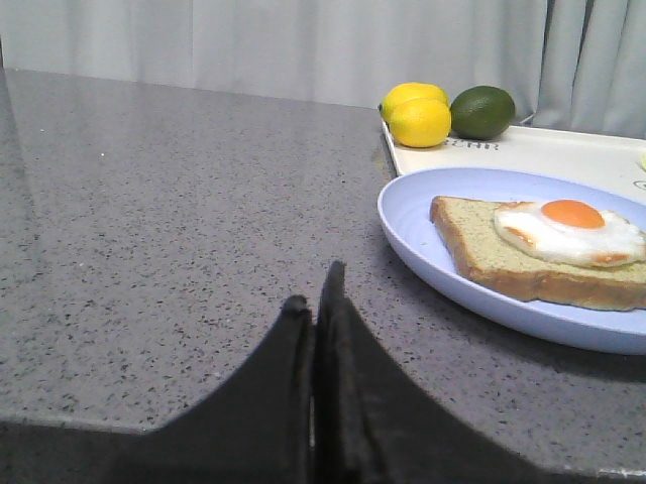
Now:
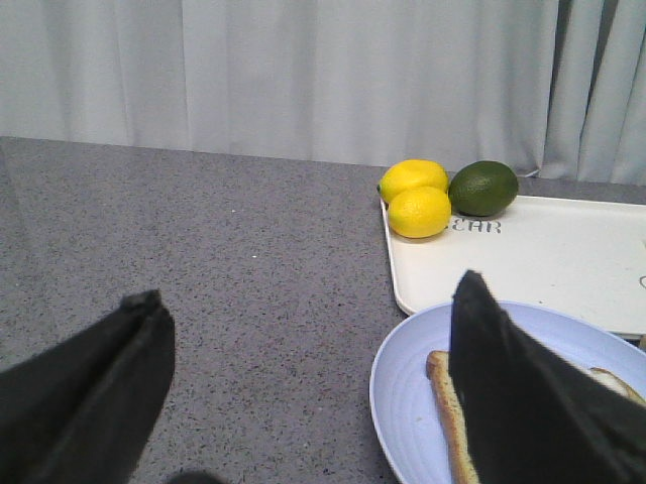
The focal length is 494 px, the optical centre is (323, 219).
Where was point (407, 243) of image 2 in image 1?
[408, 150]
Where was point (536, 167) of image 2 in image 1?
[531, 113]
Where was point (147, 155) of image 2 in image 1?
[151, 89]
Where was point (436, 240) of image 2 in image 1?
[436, 150]
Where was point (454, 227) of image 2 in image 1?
[454, 144]
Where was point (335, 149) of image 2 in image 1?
[336, 91]
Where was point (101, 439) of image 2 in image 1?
on the gripper
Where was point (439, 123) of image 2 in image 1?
[438, 66]
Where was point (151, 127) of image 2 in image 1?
[156, 63]
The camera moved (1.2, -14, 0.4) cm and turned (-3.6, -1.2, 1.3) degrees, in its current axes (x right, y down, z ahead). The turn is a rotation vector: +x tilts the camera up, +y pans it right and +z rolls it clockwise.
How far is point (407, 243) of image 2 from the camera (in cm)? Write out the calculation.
In image 1: (408, 150)
Lens distortion: small
Corrected for the turn = (408, 150) rotated by (3.6, 1.2, -1.3) degrees = (418, 116)
Disparity in y = 116 − 243 = -127 px
Pixels from centre = 116 − 219 = -103 px
Depth = (focal length × move down − pixels from centre × move ahead) / disparity = (494 × (-14) − (-103) × 0.4) / (-127) = (-6916 − (-41.2)) / (-127) = -6874.8 / (-127) = 54.1 cm
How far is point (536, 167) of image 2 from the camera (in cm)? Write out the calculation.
In image 1: (531, 113)
Lens distortion: small
Corrected for the turn = (531, 113) rotated by (3.6, 1.2, -1.3) degrees = (544, 74)
Disparity in y = 74 − 167 = -93 px
Pixels from centre = 74 − 219 = -145 px
Depth = (focal length × move down − pixels from centre × move ahead) / disparity = (494 × (-14) − (-145) × 0.4) / (-93) = (-6916 − (-58)) / (-93) = -6858 / (-93) = 73.7 cm
